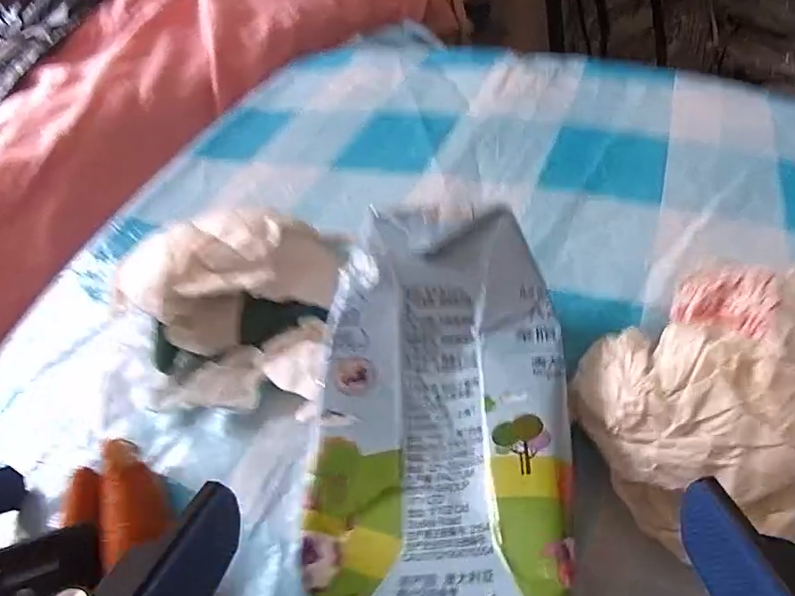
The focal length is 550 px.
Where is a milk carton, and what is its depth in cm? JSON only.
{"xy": [450, 451], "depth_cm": 12.3}
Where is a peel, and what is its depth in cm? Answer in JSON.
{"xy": [129, 495], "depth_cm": 14.1}
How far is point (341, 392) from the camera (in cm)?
13.3
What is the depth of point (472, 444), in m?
0.12
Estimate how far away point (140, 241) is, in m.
0.26
